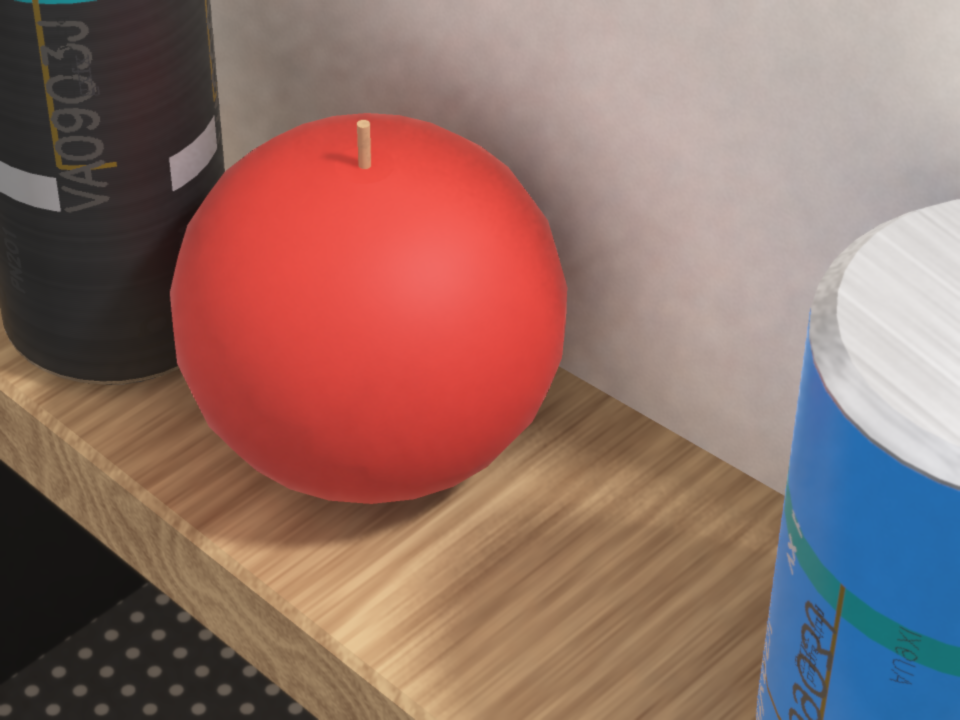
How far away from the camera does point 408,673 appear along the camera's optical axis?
1.544 ft

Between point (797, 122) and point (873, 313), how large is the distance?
71 millimetres

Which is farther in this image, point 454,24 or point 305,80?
point 305,80

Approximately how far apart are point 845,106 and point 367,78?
0.13m

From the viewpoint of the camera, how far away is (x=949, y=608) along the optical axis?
38.0 centimetres

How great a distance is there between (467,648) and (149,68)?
132 mm

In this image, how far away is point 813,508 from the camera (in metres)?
0.40

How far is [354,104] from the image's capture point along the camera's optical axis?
53.5 centimetres

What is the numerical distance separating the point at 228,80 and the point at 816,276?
0.549 feet

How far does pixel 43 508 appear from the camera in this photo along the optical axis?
3.924 feet

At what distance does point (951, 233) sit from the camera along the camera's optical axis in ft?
1.31

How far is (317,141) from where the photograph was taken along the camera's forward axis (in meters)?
0.47

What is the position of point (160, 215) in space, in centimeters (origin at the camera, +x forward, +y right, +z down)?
(49.8, -6.7, -3.0)

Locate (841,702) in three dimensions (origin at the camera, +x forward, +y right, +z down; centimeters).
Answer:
(41.1, 6.3, 5.9)

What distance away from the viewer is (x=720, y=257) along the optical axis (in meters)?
0.48

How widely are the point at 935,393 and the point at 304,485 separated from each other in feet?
0.50

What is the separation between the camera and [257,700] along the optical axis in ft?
4.05

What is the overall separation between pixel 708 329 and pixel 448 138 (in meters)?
0.07

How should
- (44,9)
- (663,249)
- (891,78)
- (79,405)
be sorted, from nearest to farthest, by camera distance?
(891,78) → (44,9) → (663,249) → (79,405)

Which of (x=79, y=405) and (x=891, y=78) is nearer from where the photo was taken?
(x=891, y=78)

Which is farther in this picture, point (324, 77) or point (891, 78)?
point (324, 77)

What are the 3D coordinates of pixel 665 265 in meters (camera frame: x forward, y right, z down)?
(0.493, 0.039, -0.020)

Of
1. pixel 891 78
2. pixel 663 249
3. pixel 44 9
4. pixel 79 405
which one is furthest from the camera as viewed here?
pixel 79 405
